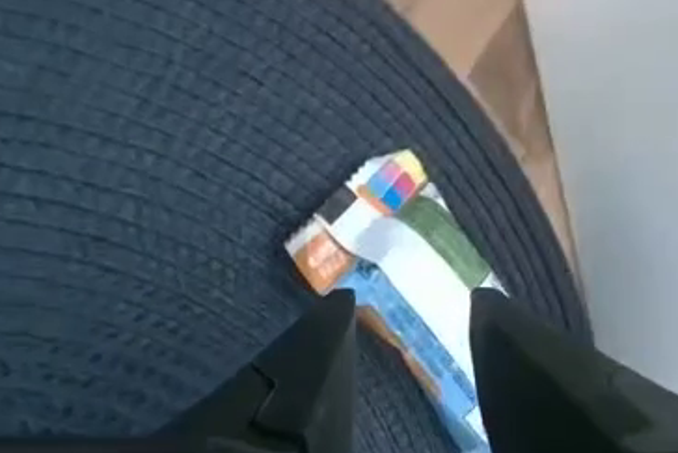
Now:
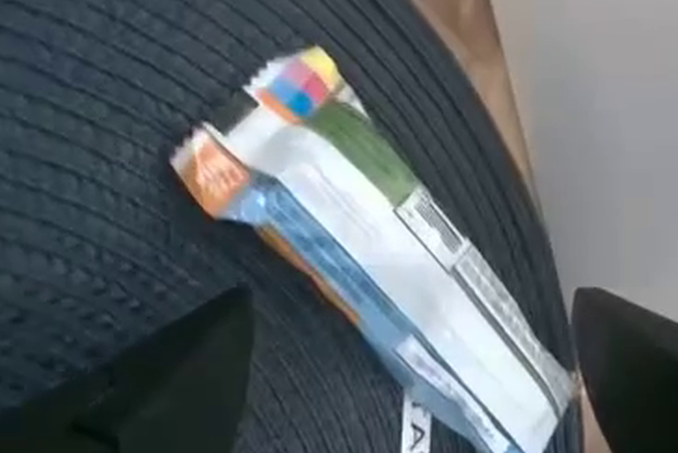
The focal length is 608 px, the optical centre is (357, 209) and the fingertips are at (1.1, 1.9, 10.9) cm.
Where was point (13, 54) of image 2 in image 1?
[163, 152]
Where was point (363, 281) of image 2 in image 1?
[443, 357]
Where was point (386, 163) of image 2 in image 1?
[464, 252]
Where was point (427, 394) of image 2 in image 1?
out of view
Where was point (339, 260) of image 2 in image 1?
[424, 337]
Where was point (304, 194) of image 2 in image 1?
[397, 278]
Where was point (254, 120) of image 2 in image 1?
[354, 211]
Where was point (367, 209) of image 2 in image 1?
[449, 293]
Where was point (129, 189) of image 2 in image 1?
[247, 268]
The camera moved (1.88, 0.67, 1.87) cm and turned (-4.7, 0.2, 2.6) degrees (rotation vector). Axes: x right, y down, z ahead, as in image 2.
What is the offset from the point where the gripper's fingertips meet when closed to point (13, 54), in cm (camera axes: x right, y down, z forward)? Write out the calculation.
Same point in image 1: (163, 152)
Lens distortion: small
With the camera's turn undone = (163, 152) rotated by (4.7, -0.2, -2.6) degrees = (155, 110)
Parallax in x = 155 - 13 = 142 px
Pixels from centre = 155 - 357 = -202 px
Depth = (focal length * move right - pixels from centre * move ahead) / parallax = (608 * 1.88 - (-202) * 1.87) / 142 = (1143.04 - (-377.74)) / 142 = 1520.78 / 142 = 10.7 cm
Right of the camera = (x - centre x) * depth / focal length = (13 - 357) * 10.7 / 608 = -6.1 cm
Down from the camera = (y - centre y) * depth / focal length = (54 - 209) * 10.7 / 608 = -2.7 cm
From the fingertips = (right, down, depth) - fingertips = (-6.1, -2.7, 10.7) - (1.1, 1.9, 10.9) = (-7.2, -4.6, -0.2) cm
Between the fingers? no
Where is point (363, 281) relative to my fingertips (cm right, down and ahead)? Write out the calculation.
Same point in image 1: (443, 357)
Lens distortion: small
With the camera's turn undone = (443, 357) rotated by (4.7, -0.2, -2.6) degrees = (445, 301)
Parallax in x = 445 - 363 = 82 px
Pixels from centre = 445 - 357 = 88 px
Depth = (focal length * move right - pixels from centre * move ahead) / parallax = (608 * 1.88 - 88 * 1.87) / 82 = (1143.04 - 164.56) / 82 = 978.48 / 82 = 11.9 cm
Right of the camera = (x - centre x) * depth / focal length = (363 - 357) * 11.9 / 608 = 0.1 cm
Down from the camera = (y - centre y) * depth / focal length = (281 - 209) * 11.9 / 608 = 1.4 cm
From the fingertips = (right, down, depth) - fingertips = (0.1, 1.4, 11.9) - (1.1, 1.9, 10.9) = (-1.0, -0.5, 1.0) cm
Between the fingers? maybe
